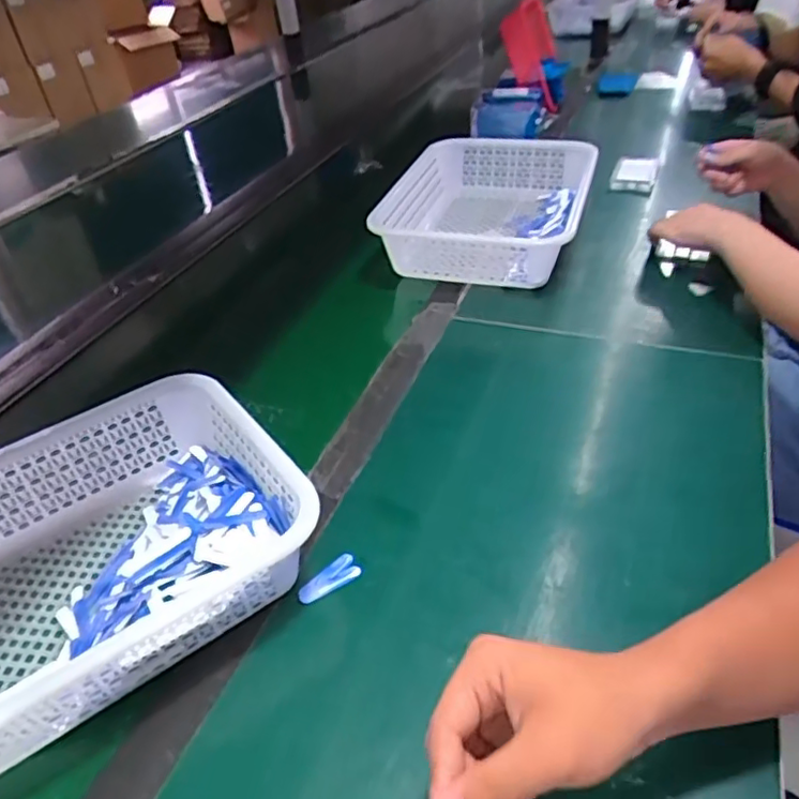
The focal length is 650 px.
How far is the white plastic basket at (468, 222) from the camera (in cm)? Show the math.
Opposite edges: (367, 217), (582, 217)
Real span ~ 31.7 cm
Apparent span = 582 - 367 = 215 px
Distance = focal length * real span / apparent span = 650 * 31.7 / 215 = 95.8 cm
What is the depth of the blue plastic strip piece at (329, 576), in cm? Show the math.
Opposite edges: (298, 600), (354, 560)
Real span ~ 5.4 cm
Apparent span = sqrt((354 - 298)**2 + (600 - 560)**2) = 69 px
Distance = focal length * real span / apparent span = 650 * 5.4 / 69 = 50.9 cm
